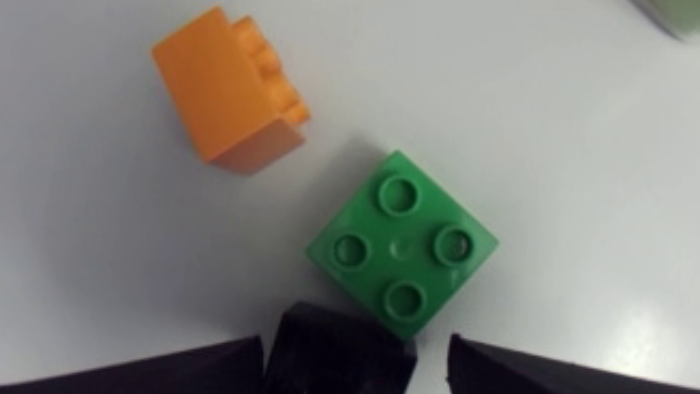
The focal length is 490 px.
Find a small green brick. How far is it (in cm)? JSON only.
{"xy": [403, 247], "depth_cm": 10.7}
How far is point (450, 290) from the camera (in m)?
0.105
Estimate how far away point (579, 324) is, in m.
0.121
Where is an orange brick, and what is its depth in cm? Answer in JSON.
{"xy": [236, 97], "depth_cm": 9.8}
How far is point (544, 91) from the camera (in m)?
0.122
